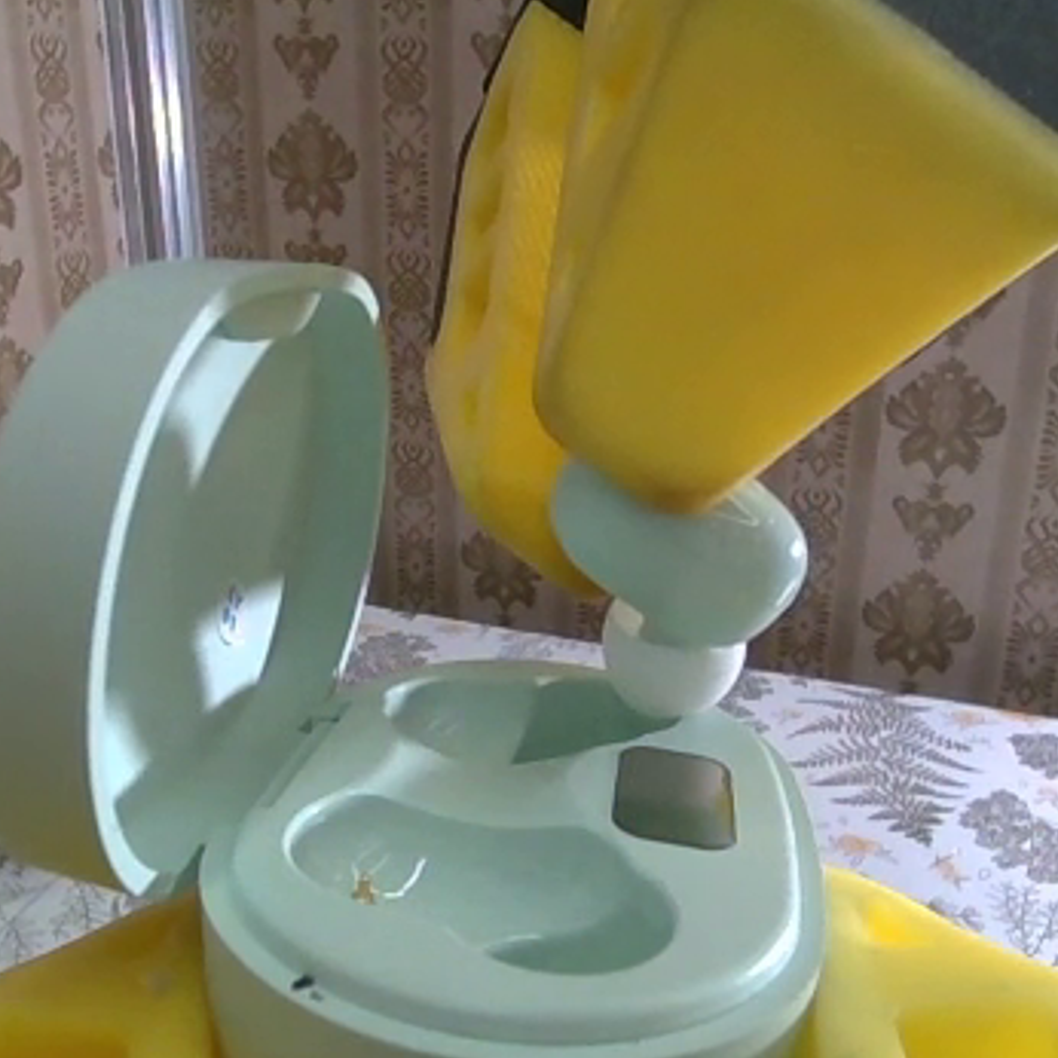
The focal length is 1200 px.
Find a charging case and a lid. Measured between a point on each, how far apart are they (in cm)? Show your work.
Charging case: at (512, 909), depth ≈ 7.3 cm
Lid: at (178, 499), depth ≈ 8.2 cm
Difference across the image ≈ 3.4 cm
Depth difference = 8.2 - 7.3 = 0.9 cm
Total distance = sqrt(difference across the image^2 + depth difference^2) = sqrt(3.4^2 + 0.9^2) = 3.5 cm
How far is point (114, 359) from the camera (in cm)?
6.2
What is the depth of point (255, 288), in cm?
7.3
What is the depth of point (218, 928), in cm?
6.7
